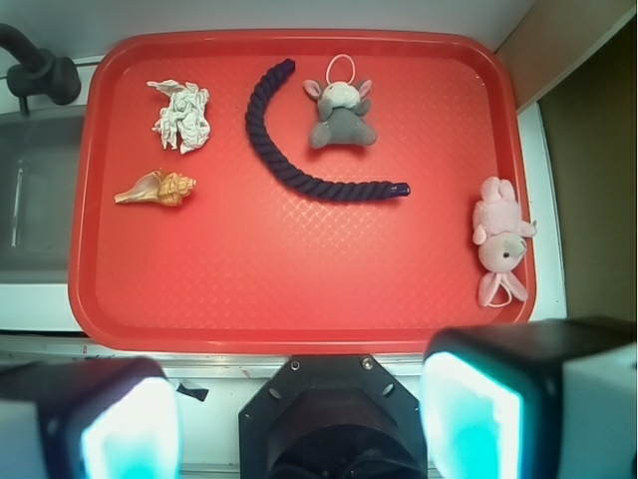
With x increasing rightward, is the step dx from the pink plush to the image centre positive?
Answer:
no
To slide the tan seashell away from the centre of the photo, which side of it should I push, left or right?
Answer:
right
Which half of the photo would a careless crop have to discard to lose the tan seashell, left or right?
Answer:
left
